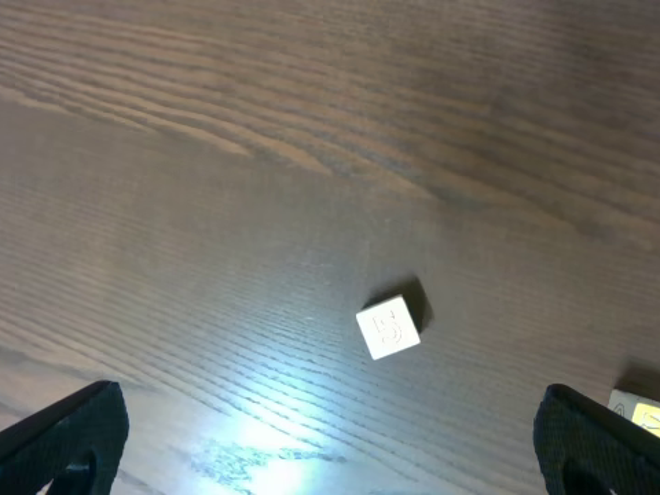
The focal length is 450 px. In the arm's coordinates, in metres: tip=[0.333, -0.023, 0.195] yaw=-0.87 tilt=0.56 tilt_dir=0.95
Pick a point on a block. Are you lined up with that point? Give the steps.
Block: at (388, 329)
Going straight down, the gripper lands at: (368, 328)
Error right in the picture ≈ 0.011 m
Error up in the picture ≈ 0.000 m
Picture right, in the arm's axes = (cos(yaw), sin(yaw)) = (cos(-0.87), sin(-0.87)) = (0.645, -0.764)
Picture up, in the arm's axes = (-sin(yaw), cos(yaw)) = (0.764, 0.645)
Move = error right × picture right + error up × picture up = 0.011 × (0.645, -0.764) + 0.000 × (0.764, 0.645) = (0.007, -0.008) m
Goal = tip + move = (0.333, -0.023) + (0.007, -0.008) = (0.340, -0.031) m
Length of the move = √(0.007² + (-0.008)²) = 0.011 m
Lined up (within 0.02 m)? 0.011 < 0.02, so yes
